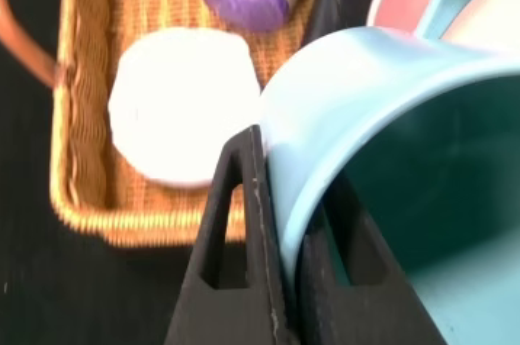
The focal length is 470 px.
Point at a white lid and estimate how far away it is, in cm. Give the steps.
Pixel: (182, 103)
Edges: (170, 186), (195, 28)
Span in pixels = sqrt((195 - 170)**2 + (186 - 28)**2) = 160 px
True span ~ 10.7 cm
Depth = focal length * true span / span in pixels = 470 * 10.7 / 160 = 31.4 cm
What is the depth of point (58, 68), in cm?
28.5
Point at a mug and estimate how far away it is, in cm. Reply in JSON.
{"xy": [475, 203], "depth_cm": 14.0}
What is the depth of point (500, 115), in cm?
12.6
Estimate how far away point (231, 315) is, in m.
0.073
